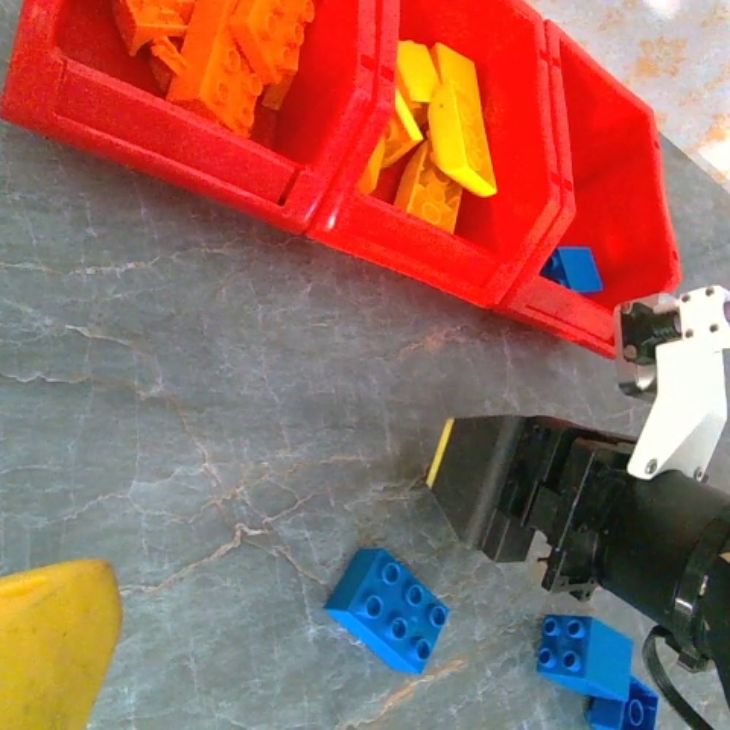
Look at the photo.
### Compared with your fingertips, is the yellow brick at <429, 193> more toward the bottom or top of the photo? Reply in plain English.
The yellow brick at <429, 193> is nearer the top of the photo than the fingertips.

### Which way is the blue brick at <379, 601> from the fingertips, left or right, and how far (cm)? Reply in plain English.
Centering the tool tip on the blue brick at <379, 601> calls for a sideways translation of 1.2 centimetres left.

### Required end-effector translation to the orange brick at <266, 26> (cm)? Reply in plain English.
The fingertips will meet the orange brick at <266, 26> after a gripper-frame move of 6.1 centimetres left, 9.2 centimetres up and 21.7 centimetres forward.

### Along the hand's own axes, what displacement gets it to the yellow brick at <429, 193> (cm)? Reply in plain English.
I can touch the yellow brick at <429, 193> with my fingertips by moving 1.1 centimetres right, 1.3 centimetres up and 27.4 centimetres forward.

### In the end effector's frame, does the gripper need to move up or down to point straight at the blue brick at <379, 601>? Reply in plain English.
In the tool frame, pointing straight at the blue brick at <379, 601> requires the gripper to move down.

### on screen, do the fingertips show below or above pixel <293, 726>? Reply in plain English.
In the image, the fingertips are above pixel <293, 726>.

